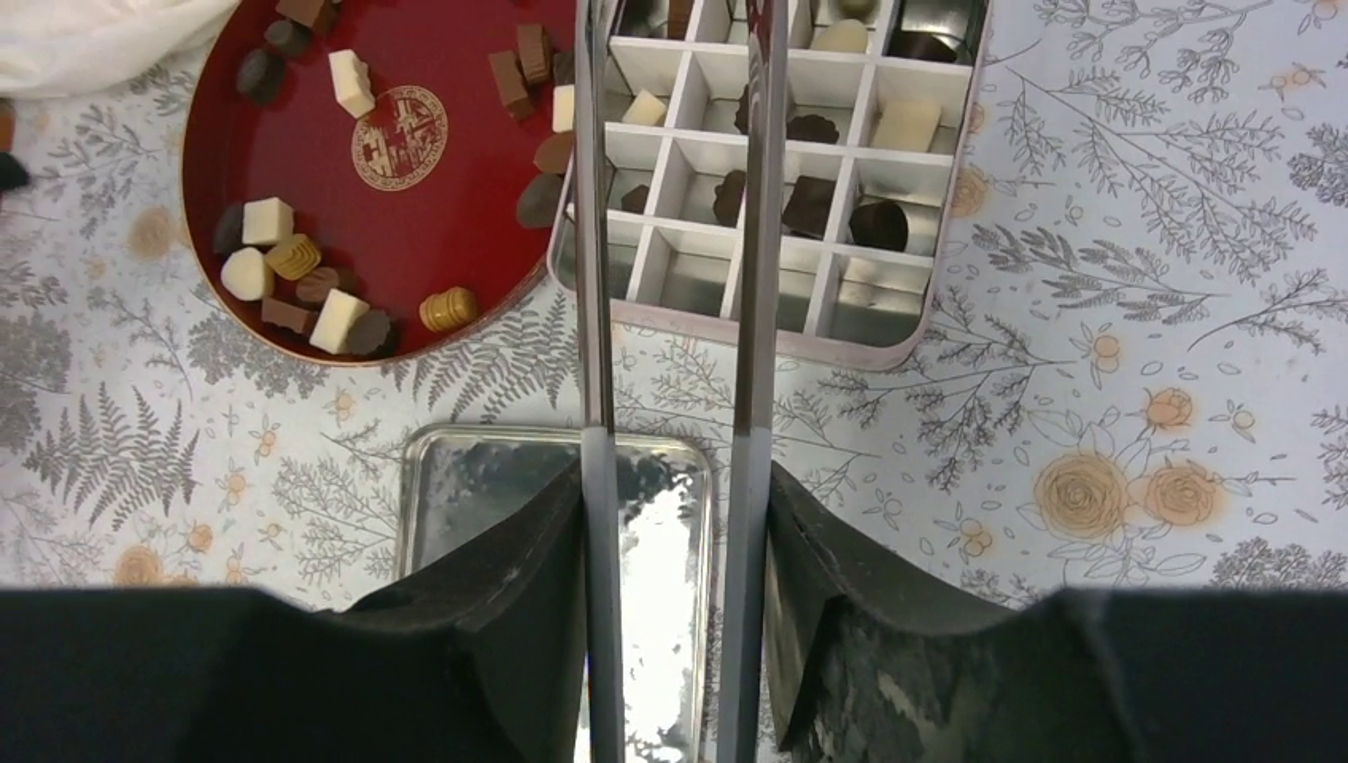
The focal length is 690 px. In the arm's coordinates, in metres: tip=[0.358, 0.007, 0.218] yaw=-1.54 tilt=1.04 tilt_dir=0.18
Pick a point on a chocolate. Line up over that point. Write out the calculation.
Chocolate: pixel (878, 223)
Going straight down, the gripper lands at: (785, 483)
Gap right in the image ≈ 0.051 m
Gap up in the image ≈ 0.117 m
Image right, in the arm's axes = (cos(yaw), sin(yaw)) = (cos(-1.54), sin(-1.54)) = (0.031, -1.000)
Image up, in the arm's axes = (-sin(yaw), cos(yaw)) = (1.000, 0.031)
Move = gap right × image right + gap up × image up = 0.051 × (0.031, -1.000) + 0.117 × (1.000, 0.031) = (0.119, -0.047) m
New position = tip + move = (0.358, 0.007) + (0.119, -0.047) = (0.477, -0.040) m
Distance to move = √(0.119² + (-0.047)²) = 0.128 m
Lined up already (within 0.02 m)? 0.128 ≥ 0.02, so no
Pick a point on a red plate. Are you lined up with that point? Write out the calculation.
Red plate: pixel (404, 210)
Going straight down, the gripper lands at: (785, 483)
Gap right in the image ≈ -0.230 m
Gap up in the image ≈ 0.170 m
Image right, in the arm's axes = (cos(yaw), sin(yaw)) = (cos(-1.54), sin(-1.54)) = (0.031, -1.000)
Image up, in the arm's axes = (-sin(yaw), cos(yaw)) = (1.000, 0.031)
Move = gap right × image right + gap up × image up = -0.230 × (0.031, -1.000) + 0.170 × (1.000, 0.031) = (0.163, 0.235) m
New position = tip + move = (0.358, 0.007) + (0.163, 0.235) = (0.521, 0.242) m
Distance to move = √(0.163² + 0.235²) = 0.286 m
Lined up (within 0.02 m)? 0.286 ≥ 0.02, so no
